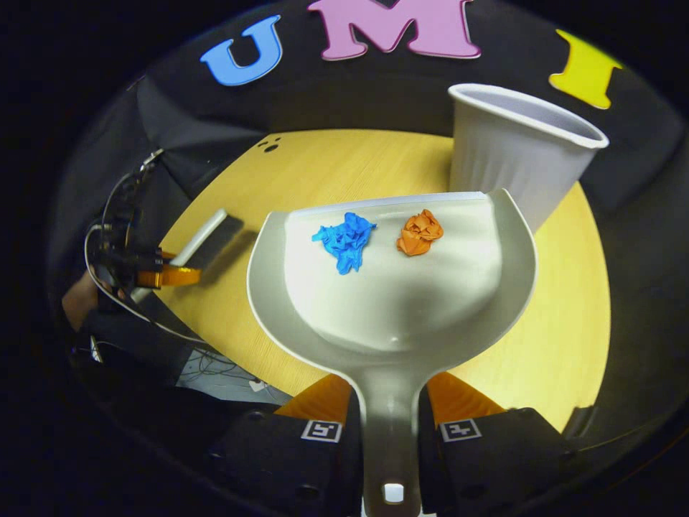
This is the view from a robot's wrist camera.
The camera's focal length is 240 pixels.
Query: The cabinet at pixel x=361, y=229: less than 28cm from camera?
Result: Not visible
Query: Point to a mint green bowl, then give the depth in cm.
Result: Not in this picture
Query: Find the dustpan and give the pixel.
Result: x=394, y=287
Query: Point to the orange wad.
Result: x=420, y=233
